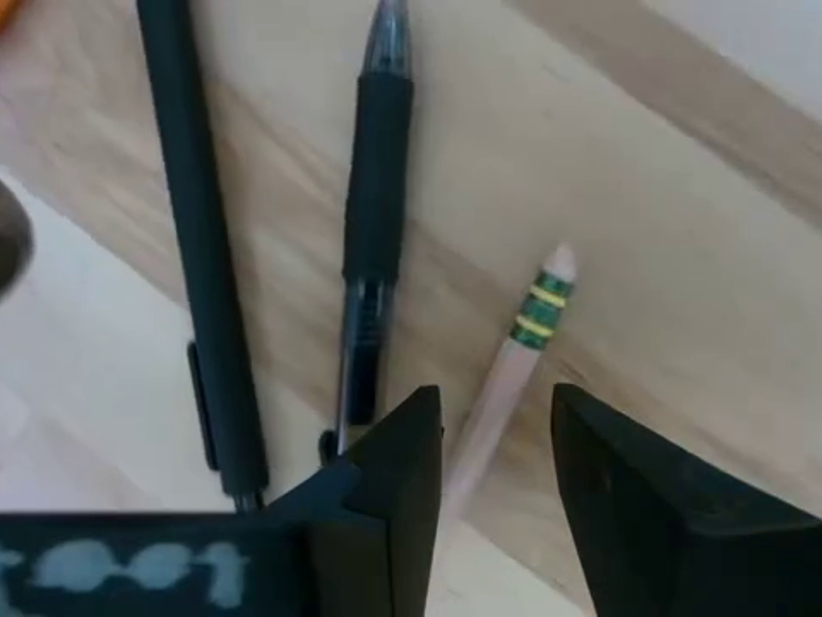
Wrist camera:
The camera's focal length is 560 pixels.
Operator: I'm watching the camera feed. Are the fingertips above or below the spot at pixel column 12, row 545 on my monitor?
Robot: Above
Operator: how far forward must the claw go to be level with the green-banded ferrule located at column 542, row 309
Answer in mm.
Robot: Roughly 7 mm
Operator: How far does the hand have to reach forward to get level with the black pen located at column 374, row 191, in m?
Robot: Roughly 0.013 m
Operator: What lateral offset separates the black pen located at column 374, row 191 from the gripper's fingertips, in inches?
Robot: 1.0 in left
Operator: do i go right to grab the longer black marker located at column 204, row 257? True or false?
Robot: False
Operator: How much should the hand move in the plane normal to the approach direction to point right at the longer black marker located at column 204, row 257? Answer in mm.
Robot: 61 mm left, 27 mm up
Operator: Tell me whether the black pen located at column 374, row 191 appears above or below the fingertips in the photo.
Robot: Above
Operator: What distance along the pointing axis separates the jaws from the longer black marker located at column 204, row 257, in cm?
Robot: Roughly 1.5 cm
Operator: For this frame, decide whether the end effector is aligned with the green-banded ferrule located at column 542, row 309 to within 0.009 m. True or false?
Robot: False
